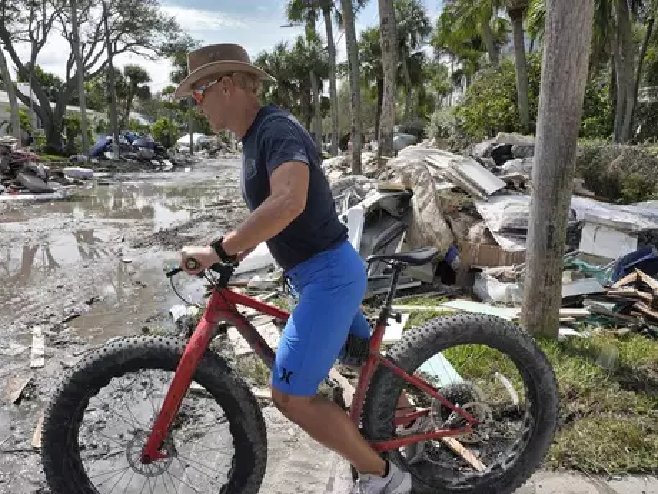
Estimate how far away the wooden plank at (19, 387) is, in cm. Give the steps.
Endpoints: (25, 373), (6, 404)
True size ≈ 28.6 cm
Apparent size = √((25 − 6)² + (404 − 373)²) = 36 px
Focal length ≈ 600 px
Distance from the camera = focal length × true size / apparent size = 600 × 28.6 / 36 = 476.7 cm
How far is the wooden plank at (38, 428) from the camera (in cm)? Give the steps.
Endpoints: (42, 412), (38, 448)
True size ≈ 23.2 cm
Apparent size = √((42 − 38)² + (448 − 412)²) = 36 px
Distance from the camera = focal length × true size / apparent size = 600 × 23.2 / 36 = 386.7 cm
